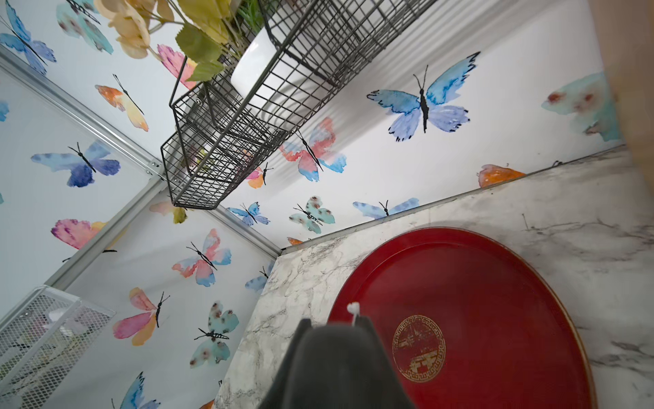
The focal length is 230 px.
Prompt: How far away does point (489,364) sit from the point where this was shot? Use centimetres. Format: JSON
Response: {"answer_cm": 22.9}

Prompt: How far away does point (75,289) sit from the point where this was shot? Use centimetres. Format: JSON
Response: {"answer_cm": 48.2}

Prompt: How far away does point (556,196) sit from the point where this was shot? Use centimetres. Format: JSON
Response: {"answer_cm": 27.7}

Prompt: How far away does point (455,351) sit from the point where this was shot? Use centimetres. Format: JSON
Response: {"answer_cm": 25.5}

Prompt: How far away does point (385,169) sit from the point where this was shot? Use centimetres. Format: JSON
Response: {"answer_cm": 42.4}

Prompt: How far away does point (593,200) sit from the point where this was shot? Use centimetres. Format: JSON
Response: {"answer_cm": 24.9}

